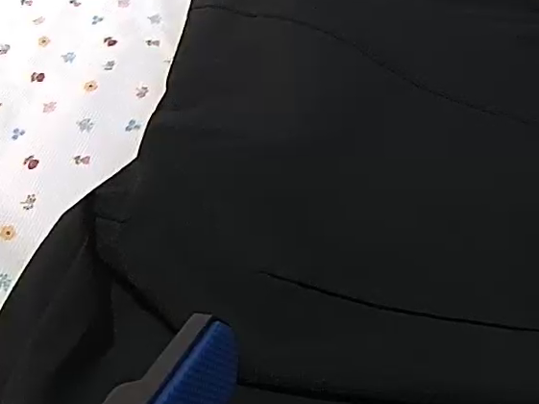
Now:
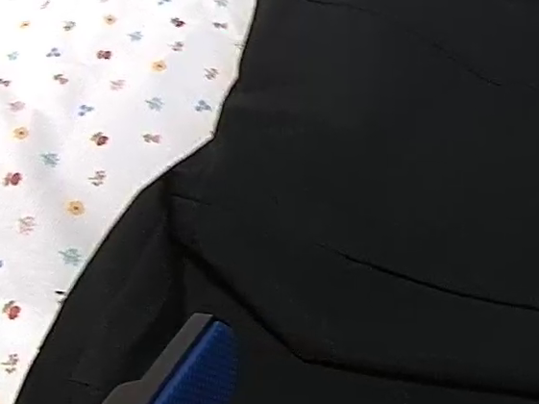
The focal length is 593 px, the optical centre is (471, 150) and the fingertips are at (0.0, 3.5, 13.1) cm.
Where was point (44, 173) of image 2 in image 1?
out of view
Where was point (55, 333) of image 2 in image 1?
out of view
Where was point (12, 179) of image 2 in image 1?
out of view
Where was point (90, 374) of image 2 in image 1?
[17, 399]
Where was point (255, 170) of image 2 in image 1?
[182, 189]
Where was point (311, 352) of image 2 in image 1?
[248, 374]
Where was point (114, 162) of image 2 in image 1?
[45, 185]
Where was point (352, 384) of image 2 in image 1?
out of view
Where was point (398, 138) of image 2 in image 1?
[326, 152]
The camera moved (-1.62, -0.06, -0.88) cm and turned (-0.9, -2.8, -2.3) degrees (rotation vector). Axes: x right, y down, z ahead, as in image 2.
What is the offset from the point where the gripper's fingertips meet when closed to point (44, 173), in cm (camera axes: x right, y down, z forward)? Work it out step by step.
Match in image 1: out of view, so can't triangulate
Depth by eye: about 18.7 cm
Right of the camera: about -16.6 cm
Down from the camera: about 0.9 cm
From the fingertips = (right, down, depth) - fingertips = (-16.6, 0.9, 18.7) - (0.0, 3.5, 13.1) = (-16.6, -2.6, 5.6) cm
Between the fingers? no
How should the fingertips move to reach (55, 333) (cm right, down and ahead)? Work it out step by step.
Match in image 1: out of view, so can't triangulate
Depth by eye: about 14.4 cm
Right of the camera: about -12.9 cm
Down from the camera: about 5.7 cm
From the fingertips = (right, down, depth) - fingertips = (-12.9, 5.7, 14.4) - (0.0, 3.5, 13.1) = (-12.9, 2.2, 1.3) cm
Between the fingers? no
